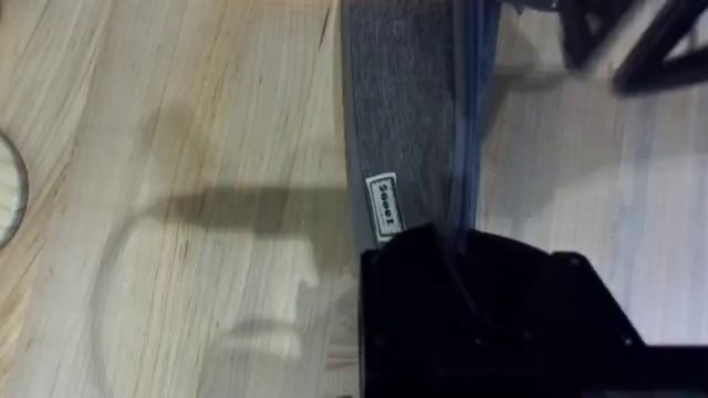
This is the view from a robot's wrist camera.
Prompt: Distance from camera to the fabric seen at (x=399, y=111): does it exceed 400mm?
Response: no

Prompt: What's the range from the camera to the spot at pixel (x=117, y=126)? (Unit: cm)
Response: It's 25.7cm away.

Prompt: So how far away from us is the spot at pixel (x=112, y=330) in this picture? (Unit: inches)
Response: 9.7in.

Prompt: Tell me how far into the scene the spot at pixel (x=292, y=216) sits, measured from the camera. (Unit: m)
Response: Roughly 0.263m from the viewpoint.

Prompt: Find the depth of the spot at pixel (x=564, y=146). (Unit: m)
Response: 0.288m from the camera.

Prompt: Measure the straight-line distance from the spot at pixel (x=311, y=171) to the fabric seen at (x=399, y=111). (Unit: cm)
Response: Looks like 7.7cm.

